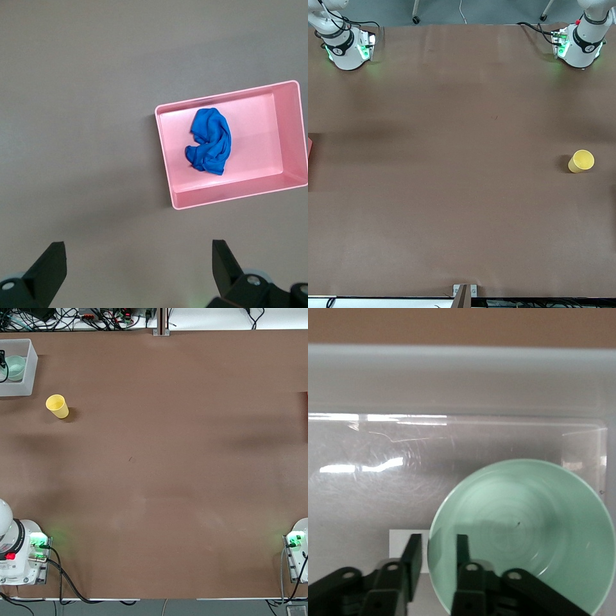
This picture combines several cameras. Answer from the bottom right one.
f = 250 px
The distance from the camera to the spot at pixel (x=368, y=401) exceeds that to the spot at pixel (x=336, y=354) by 72 millimeters.
The distance separating the white label at (x=399, y=541) and the spot at pixel (x=368, y=401) is roughly 111 millimeters.
The distance of the spot at pixel (x=402, y=401) from the spot at pixel (x=469, y=497) is about 89 millimeters.
Between the spot at pixel (x=402, y=401) and the spot at pixel (x=469, y=497), the lens is nearest to the spot at pixel (x=402, y=401).
The white label at (x=399, y=541) appears at a camera distance of 198 millimeters.
Seen from the camera, the spot at pixel (x=378, y=444) lies at a depth of 196 millimeters.
